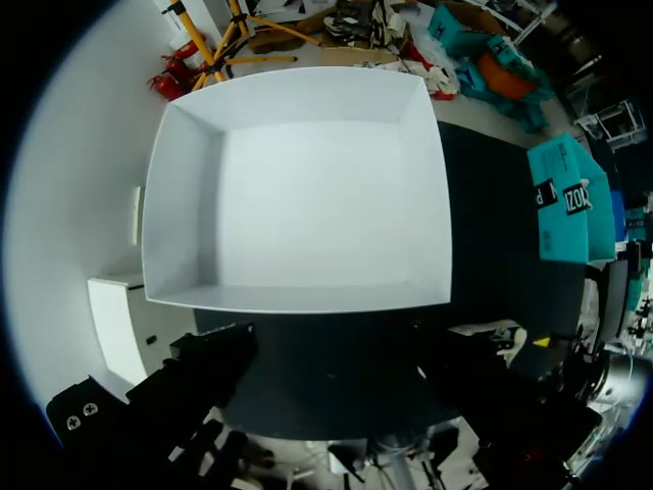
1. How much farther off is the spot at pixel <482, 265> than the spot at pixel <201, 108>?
The spot at pixel <482, 265> is farther from the camera than the spot at pixel <201, 108> by 4.4 inches.
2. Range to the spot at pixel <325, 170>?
The camera sees the spot at pixel <325, 170> at a depth of 13.4 inches.
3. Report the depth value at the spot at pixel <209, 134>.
Judging by eye, the spot at pixel <209, 134> is 12.8 inches from the camera.
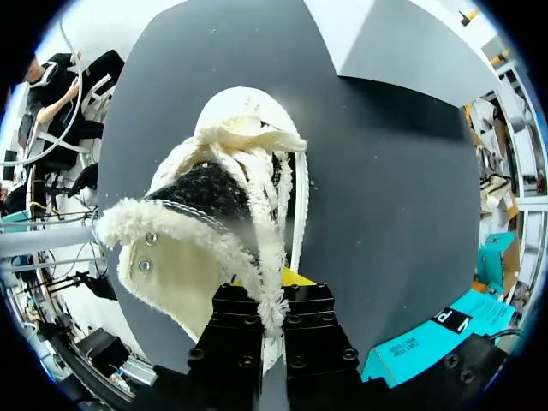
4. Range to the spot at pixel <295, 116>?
The camera sees the spot at pixel <295, 116> at a depth of 6.9 inches.
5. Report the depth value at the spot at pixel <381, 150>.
Judging by eye, the spot at pixel <381, 150> is 6.9 inches from the camera.
